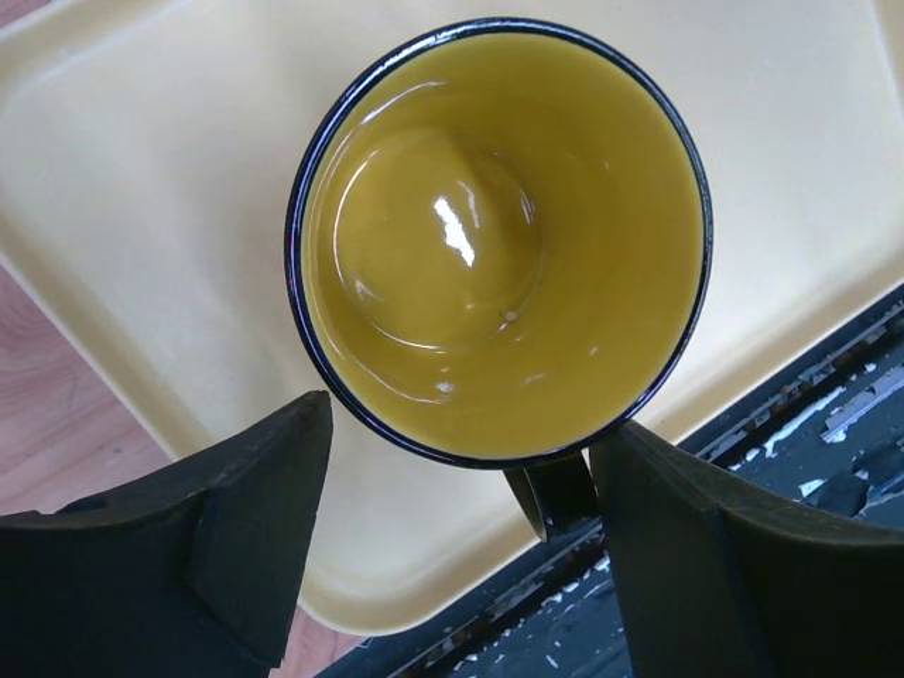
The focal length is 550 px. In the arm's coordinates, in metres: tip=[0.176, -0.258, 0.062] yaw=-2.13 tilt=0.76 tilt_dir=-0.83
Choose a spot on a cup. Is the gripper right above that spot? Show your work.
Cup: at (500, 218)
Where the gripper would land: (458, 412)
Gap right in the picture ≈ 0.022 m
Gap up in the picture ≈ 0.055 m
Picture right, in the arm's axes = (cos(yaw), sin(yaw)) = (cos(-2.13), sin(-2.13)) = (-0.531, -0.848)
Picture up, in the arm's axes = (-sin(yaw), cos(yaw)) = (0.848, -0.531)
Move = gap right * picture right + gap up * picture up = 0.022 * (-0.531, -0.848) + 0.055 * (0.848, -0.531) = (0.035, -0.048) m
Target = tip + move = (0.176, -0.258) + (0.035, -0.048) = (0.211, -0.306) m
Length of the move = sqrt(0.035^2 + (-0.048)^2) = 0.059 m
Lined up (within 0.02 m)? 0.059 >= 0.02, so no
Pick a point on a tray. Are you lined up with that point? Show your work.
Tray: at (158, 119)
Where the gripper would land: (458, 412)
Gap right in the picture ≈ -0.082 m
Gap up in the picture ≈ 0.080 m
Picture right, in the arm's axes = (cos(yaw), sin(yaw)) = (cos(-2.13), sin(-2.13)) = (-0.531, -0.848)
Picture up, in the arm's axes = (-sin(yaw), cos(yaw)) = (0.848, -0.531)
Move = gap right * picture right + gap up * picture up = -0.082 * (-0.531, -0.848) + 0.080 * (0.848, -0.531) = (0.111, 0.027) m
Target = tip + move = (0.176, -0.258) + (0.111, 0.027) = (0.287, -0.231) m
Length of the move = sqrt(0.111^2 + 0.027^2) = 0.114 m
Lined up (within 0.02 m)? 0.114 >= 0.02, so no
